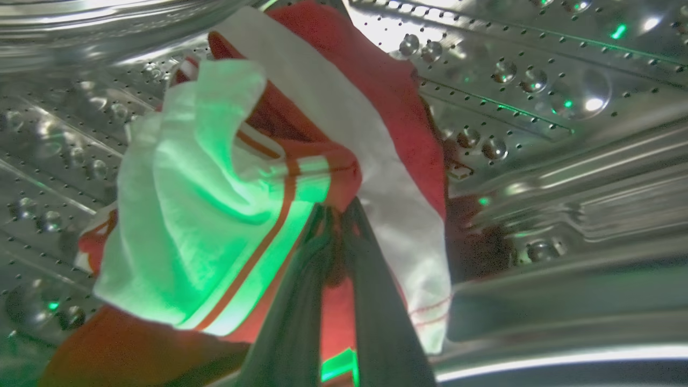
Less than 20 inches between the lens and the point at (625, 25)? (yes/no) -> yes
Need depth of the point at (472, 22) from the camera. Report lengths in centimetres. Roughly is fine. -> approximately 28 centimetres
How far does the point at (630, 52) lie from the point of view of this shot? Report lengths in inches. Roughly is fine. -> approximately 9 inches
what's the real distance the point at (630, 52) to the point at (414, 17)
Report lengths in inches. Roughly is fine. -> approximately 8 inches
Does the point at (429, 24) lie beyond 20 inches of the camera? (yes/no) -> no
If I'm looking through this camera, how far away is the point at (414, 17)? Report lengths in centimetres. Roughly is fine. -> approximately 30 centimetres
